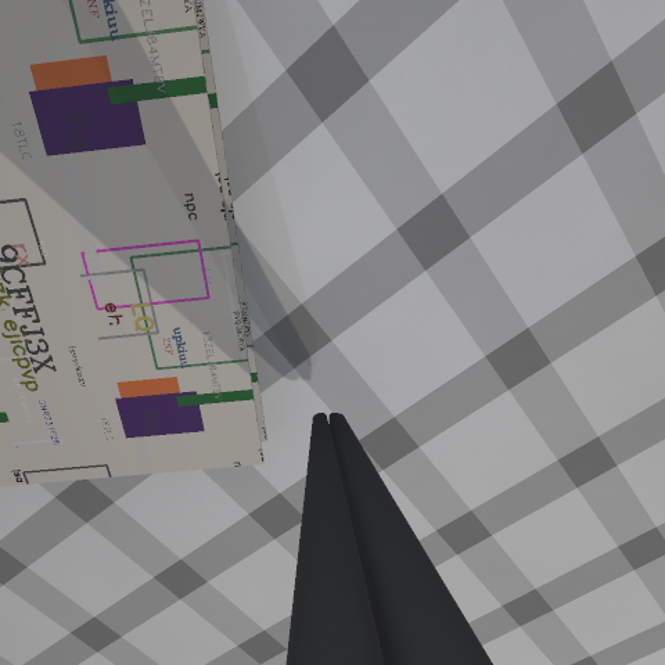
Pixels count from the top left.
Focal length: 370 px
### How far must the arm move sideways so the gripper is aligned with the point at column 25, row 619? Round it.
Left by 4 inches.

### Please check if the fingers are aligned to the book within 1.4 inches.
No.

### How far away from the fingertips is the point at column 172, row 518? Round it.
3 inches.

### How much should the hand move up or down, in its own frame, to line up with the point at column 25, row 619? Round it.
Down by 4 inches.

